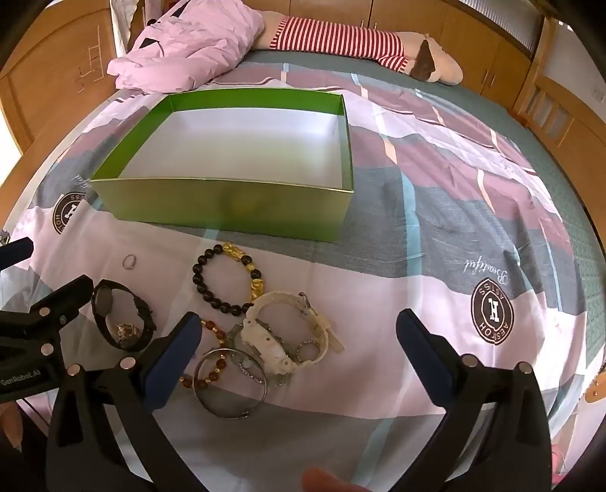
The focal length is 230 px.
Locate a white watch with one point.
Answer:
(280, 333)

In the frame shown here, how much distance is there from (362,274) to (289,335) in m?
0.087

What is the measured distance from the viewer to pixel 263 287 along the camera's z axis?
0.201 meters

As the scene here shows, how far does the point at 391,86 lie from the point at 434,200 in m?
0.432

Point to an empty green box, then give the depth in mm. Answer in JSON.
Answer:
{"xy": [227, 211], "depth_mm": 202}

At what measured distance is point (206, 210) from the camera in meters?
0.201

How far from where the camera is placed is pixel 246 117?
1.018ft

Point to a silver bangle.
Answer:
[231, 382]

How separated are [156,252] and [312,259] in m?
0.161

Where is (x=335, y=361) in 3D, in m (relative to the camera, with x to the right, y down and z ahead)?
(0.028, 0.093, 0.171)

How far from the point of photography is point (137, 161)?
248mm

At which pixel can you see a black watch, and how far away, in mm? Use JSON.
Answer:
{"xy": [121, 318], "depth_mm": 170}

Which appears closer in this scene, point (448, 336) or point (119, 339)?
point (119, 339)

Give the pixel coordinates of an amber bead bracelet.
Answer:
(212, 356)

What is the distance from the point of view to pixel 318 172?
0.281 m

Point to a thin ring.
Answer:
(129,260)

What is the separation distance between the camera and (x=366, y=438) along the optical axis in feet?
0.442

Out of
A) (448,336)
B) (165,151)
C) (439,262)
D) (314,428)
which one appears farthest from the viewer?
(165,151)

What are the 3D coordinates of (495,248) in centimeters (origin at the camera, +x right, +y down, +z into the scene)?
(26.9, 0.3, 23.7)

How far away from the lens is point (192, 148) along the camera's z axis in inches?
11.81

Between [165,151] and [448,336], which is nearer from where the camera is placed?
[448,336]

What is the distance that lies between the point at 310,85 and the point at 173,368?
55.9 centimetres

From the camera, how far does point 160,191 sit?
18.0cm
